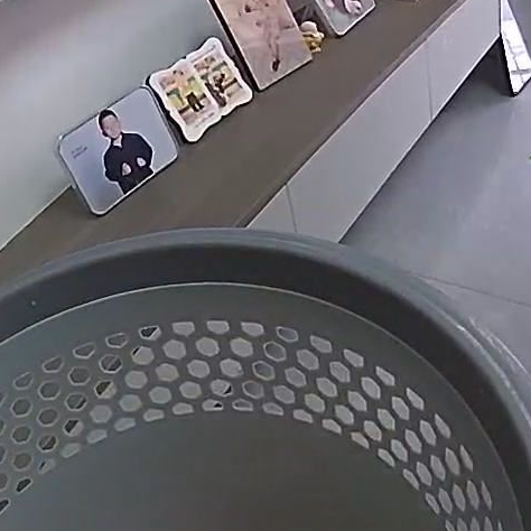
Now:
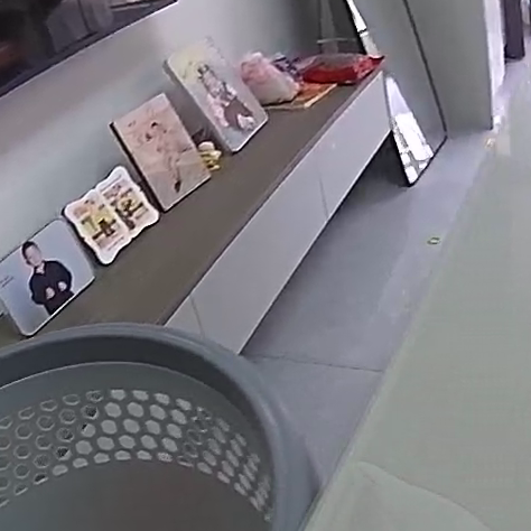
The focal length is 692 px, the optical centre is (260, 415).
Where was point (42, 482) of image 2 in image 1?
[124, 428]
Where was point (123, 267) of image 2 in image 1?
[210, 147]
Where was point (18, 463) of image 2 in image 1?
[96, 403]
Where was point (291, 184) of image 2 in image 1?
[399, 77]
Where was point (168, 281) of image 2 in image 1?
[259, 169]
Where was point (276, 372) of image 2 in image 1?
hidden
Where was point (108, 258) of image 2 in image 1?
[194, 135]
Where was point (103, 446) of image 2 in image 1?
[214, 391]
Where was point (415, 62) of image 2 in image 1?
out of view
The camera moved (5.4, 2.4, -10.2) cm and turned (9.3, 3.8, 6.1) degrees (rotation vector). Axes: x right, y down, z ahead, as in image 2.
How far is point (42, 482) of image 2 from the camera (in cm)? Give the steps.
In image 1: (124, 428)
Lens distortion: too large to triangulate
Estimated depth ≈ 40.8 cm
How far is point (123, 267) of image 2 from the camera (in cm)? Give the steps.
In image 1: (210, 147)
Lens distortion: too large to triangulate
Estimated depth ≈ 111.2 cm
